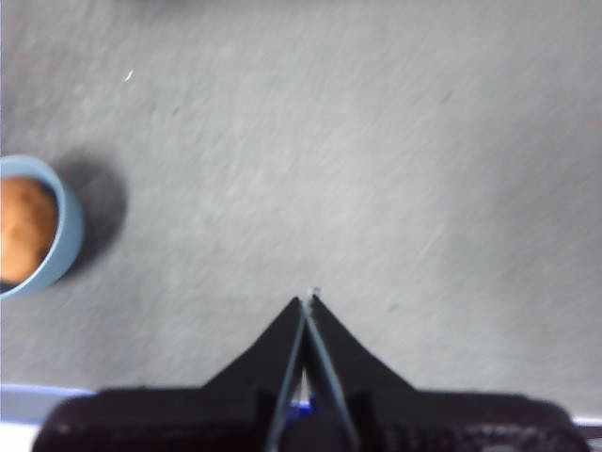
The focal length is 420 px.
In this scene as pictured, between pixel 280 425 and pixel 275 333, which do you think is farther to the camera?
pixel 275 333

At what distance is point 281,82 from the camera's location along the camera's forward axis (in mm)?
389

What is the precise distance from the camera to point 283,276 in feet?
1.113

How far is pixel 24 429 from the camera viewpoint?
33.4 centimetres

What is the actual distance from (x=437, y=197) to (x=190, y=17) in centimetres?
30.0

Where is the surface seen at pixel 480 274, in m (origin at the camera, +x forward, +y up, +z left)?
(0.319, -0.037, -0.129)

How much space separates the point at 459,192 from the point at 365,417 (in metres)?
0.302

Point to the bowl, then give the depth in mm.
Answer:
[56, 236], 328 mm

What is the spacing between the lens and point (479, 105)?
0.355 meters

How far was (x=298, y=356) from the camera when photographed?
105 mm

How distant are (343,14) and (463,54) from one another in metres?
0.116

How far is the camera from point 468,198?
0.335 metres

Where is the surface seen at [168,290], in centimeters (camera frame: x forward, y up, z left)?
(35.0, -5.4, 11.5)

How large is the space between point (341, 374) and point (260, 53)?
37.3 cm

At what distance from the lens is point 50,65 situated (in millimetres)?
432

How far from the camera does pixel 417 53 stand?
0.377 meters

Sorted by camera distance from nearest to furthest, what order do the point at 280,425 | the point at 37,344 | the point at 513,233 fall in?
the point at 280,425 < the point at 513,233 < the point at 37,344

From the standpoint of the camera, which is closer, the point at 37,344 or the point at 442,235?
the point at 442,235
